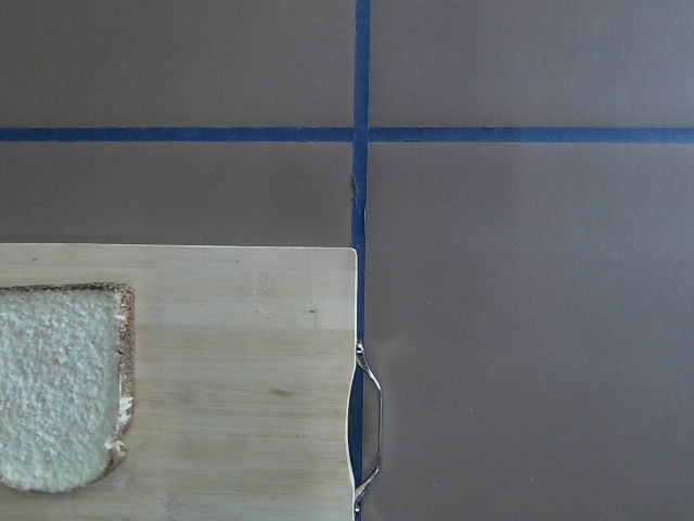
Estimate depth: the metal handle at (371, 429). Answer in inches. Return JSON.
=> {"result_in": 13.8}
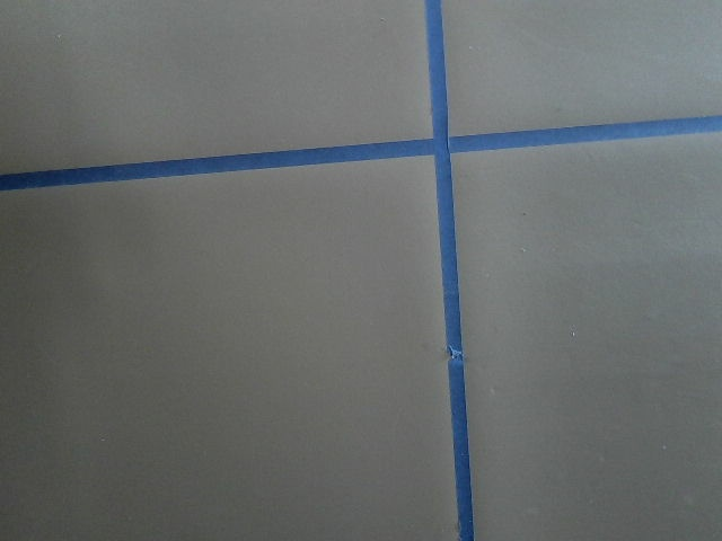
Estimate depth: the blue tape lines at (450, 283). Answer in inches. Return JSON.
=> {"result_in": 13.5}
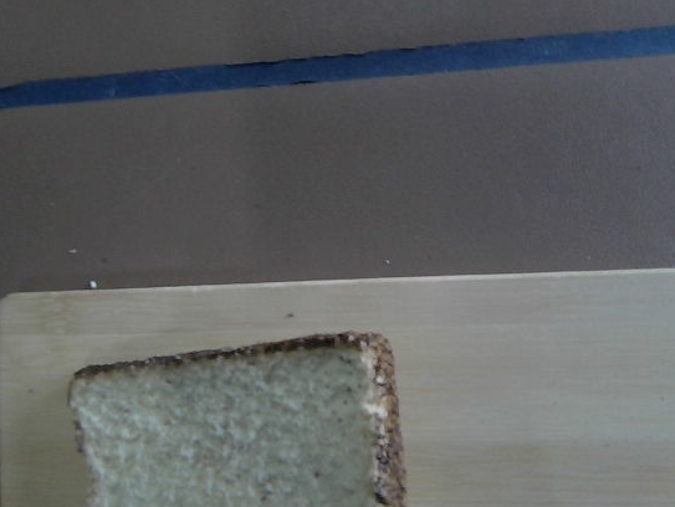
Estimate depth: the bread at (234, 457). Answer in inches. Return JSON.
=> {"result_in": 6.6}
